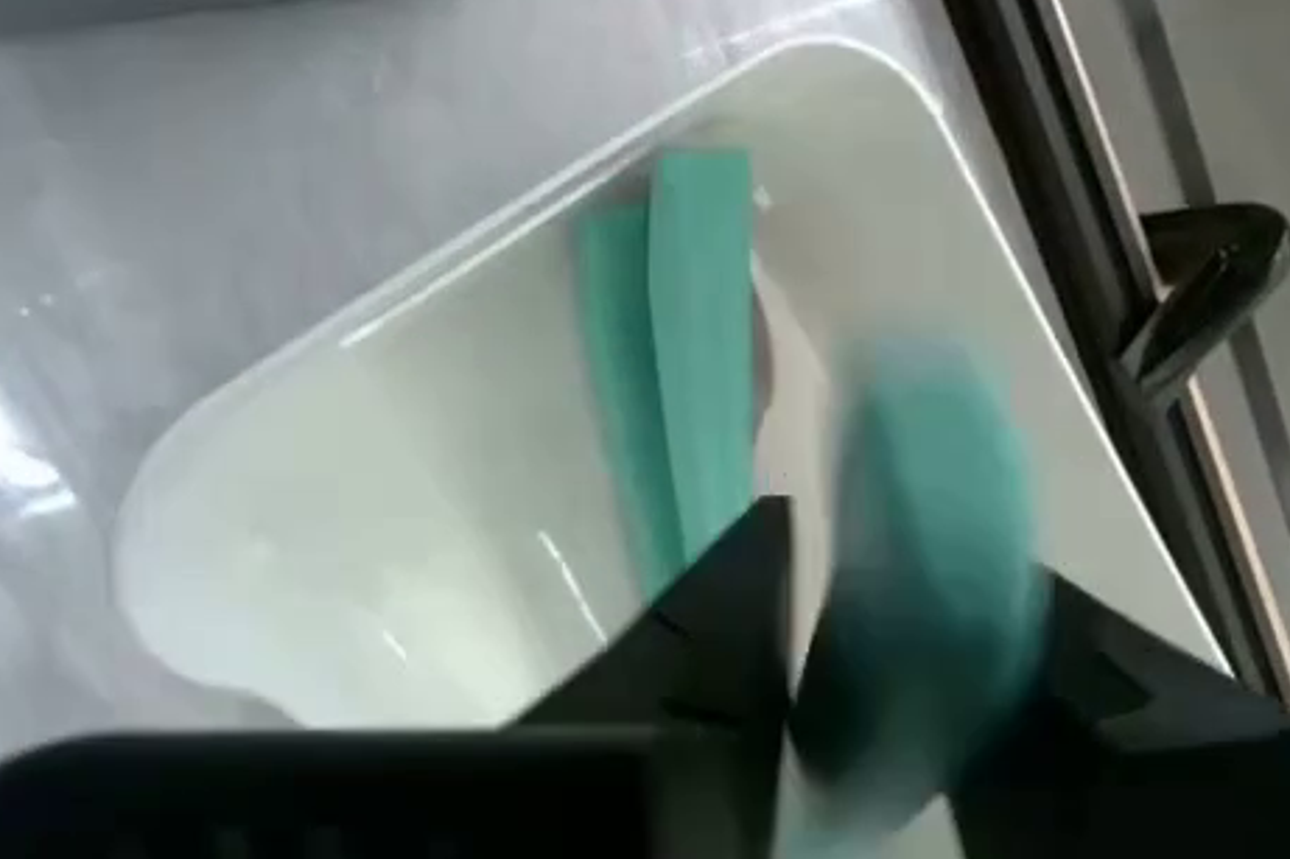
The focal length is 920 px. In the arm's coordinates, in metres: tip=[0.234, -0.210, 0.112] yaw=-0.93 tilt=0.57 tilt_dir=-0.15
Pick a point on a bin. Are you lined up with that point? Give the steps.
Bin: at (395, 491)
Spot straight below the gripper: (635, 488)
Offset right in the image ≈ -0.050 m
Offset up in the image ≈ 0.000 m
Image right, in the arm's axes = (cos(yaw), sin(yaw)) = (cos(-0.93), sin(-0.93)) = (0.598, -0.802)
Image up, in the arm's axes = (-sin(yaw), cos(yaw)) = (0.802, 0.598)
Move = offset right × image right + offset up × image up = -0.050 × (0.598, -0.802) + 0.000 × (0.802, 0.598) = (-0.030, 0.040) m
New position = tip + move = (0.234, -0.210) + (-0.030, 0.040) = (0.204, -0.170) m
Length of the move = √((-0.030)² + 0.040²) = 0.050 m
Lined up (within 0.02 m)? 0.050 ≥ 0.02, so no
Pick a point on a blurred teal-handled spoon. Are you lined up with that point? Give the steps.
Blurred teal-handled spoon: at (933, 577)
Spot straight below the gripper: (635, 488)
Offset right in the image ≈ -0.018 m, ignoring height (the point only appears right of the landing spot because of the viewpoint)
Offset up in the image ≈ 0.003 m
Image right, in the arm's axes = (cos(yaw), sin(yaw)) = (cos(-0.93), sin(-0.93)) = (0.598, -0.802)
Image up, in the arm's axes = (-sin(yaw), cos(yaw)) = (0.802, 0.598)
Move = offset right × image right + offset up × image up = -0.018 × (0.598, -0.802) + 0.003 × (0.802, 0.598) = (-0.008, 0.016) m
New position = tip + move = (0.234, -0.210) + (-0.008, 0.016) = (0.226, -0.194) m
Length of the move = √((-0.008)² + 0.016²) = 0.018 m
Lined up (within 0.02 m)? 0.018 < 0.02, so yes
